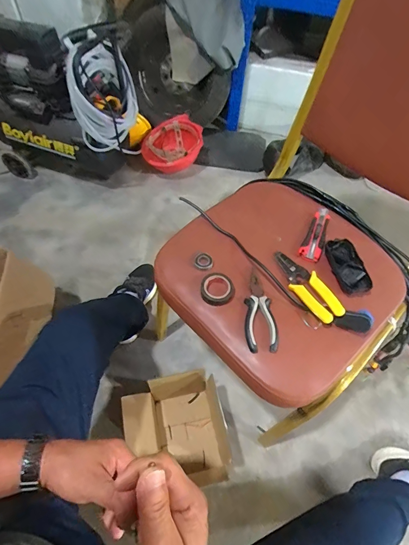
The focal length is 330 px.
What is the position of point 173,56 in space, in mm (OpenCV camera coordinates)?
(-124, -858, 1315)

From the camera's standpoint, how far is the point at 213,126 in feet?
4.83

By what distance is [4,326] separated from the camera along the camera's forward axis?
27.94 inches

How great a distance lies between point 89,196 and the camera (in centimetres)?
123.0

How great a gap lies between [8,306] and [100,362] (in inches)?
11.07

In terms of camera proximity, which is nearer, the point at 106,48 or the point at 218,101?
the point at 106,48

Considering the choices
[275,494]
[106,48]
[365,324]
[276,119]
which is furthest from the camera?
[276,119]

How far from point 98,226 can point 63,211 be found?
0.442 ft

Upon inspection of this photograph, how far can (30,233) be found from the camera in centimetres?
117.9

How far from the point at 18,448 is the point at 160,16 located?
1.39m

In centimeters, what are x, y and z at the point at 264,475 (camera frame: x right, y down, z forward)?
(14.8, 49.8, 81.2)

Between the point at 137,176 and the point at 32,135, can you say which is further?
the point at 137,176

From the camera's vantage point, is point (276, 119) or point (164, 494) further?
point (276, 119)

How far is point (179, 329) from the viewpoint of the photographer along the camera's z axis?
1.01m

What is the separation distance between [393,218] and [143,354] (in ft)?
3.25

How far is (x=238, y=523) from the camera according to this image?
0.78 m

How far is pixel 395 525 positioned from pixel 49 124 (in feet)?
4.82

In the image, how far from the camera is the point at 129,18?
1.32 m

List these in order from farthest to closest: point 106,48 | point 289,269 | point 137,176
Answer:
point 137,176, point 106,48, point 289,269

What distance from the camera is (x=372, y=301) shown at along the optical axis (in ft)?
1.89

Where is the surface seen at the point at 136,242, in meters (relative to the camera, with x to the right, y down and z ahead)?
(-0.244, -0.108, 1.184)

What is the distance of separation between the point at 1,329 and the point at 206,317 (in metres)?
0.47

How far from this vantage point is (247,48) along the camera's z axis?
1.20 metres
